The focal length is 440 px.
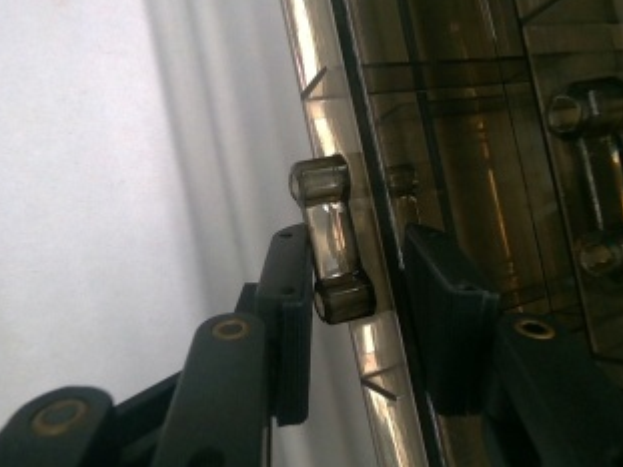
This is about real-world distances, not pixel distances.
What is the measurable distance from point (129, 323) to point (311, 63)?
0.089 metres

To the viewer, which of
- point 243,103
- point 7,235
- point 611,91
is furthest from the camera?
point 243,103

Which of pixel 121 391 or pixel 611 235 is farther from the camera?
pixel 121 391

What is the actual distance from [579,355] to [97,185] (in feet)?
0.407

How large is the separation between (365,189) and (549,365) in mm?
47

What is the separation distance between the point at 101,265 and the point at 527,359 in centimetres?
11.2

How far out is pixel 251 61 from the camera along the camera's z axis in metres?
0.144

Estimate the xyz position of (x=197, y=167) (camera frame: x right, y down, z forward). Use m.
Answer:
(-0.035, -0.021, 0.136)

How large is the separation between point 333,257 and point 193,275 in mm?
62

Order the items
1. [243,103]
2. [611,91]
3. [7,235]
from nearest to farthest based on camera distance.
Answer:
[611,91], [7,235], [243,103]

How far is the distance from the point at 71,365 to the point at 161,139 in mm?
70

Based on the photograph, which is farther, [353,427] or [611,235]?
[353,427]

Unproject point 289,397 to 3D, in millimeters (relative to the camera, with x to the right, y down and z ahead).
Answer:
(-4, 27, 72)

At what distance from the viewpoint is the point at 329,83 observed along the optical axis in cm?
9.1

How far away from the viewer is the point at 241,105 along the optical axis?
5.60 inches

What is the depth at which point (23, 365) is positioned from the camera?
0.387 feet

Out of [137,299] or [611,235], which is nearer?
[611,235]

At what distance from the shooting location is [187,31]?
0.138 meters

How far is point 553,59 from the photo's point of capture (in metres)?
0.083

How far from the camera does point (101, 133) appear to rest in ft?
0.421

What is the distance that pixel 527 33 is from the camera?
0.243 feet

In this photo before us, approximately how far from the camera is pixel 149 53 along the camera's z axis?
0.134 metres

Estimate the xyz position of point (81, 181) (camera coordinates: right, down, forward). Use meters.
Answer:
(-0.066, -0.015, 0.126)
